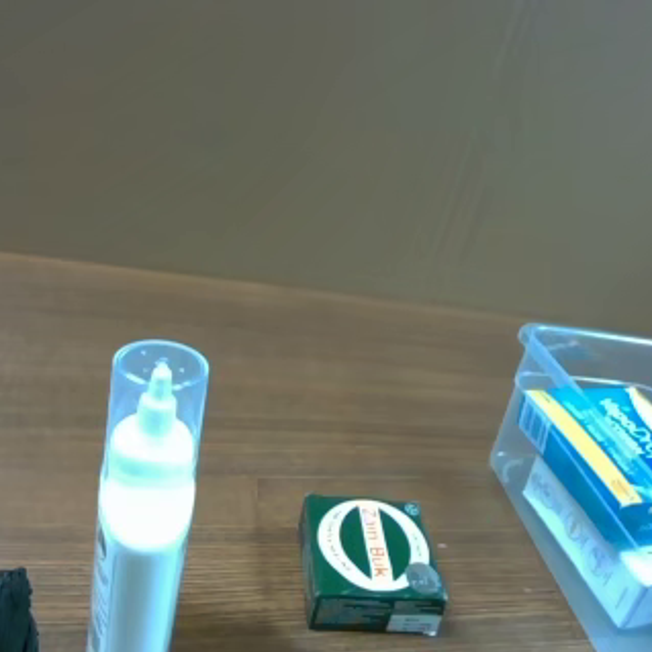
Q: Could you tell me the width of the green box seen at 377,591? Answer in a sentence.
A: To grasp the green box seen at 377,591, the gripper must open about 63mm.
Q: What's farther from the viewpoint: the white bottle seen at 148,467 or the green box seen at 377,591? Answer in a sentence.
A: Of the white bottle seen at 148,467 and the green box seen at 377,591, the more remote from the camera is the green box.
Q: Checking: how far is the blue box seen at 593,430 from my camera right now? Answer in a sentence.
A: Measured from the camera, the blue box seen at 593,430 is 369mm away.
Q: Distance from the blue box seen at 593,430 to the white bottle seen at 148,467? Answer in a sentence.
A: In the real scene, the white bottle seen at 148,467 and the blue box seen at 593,430 are separated by 256mm, point to point.
